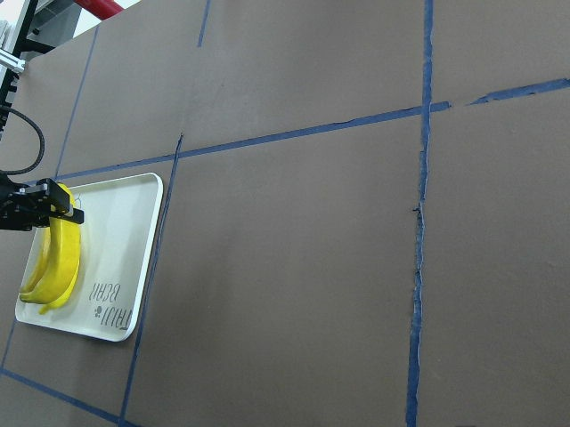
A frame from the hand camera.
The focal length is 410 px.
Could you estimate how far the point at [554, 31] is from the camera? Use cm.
38.5 centimeters

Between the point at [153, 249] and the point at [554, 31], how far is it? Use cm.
56.6 centimeters

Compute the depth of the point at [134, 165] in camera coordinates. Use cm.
73.2 centimeters

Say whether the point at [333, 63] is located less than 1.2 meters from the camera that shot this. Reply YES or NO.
YES

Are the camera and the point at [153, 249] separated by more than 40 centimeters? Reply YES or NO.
YES

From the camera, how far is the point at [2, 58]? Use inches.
47.0 inches

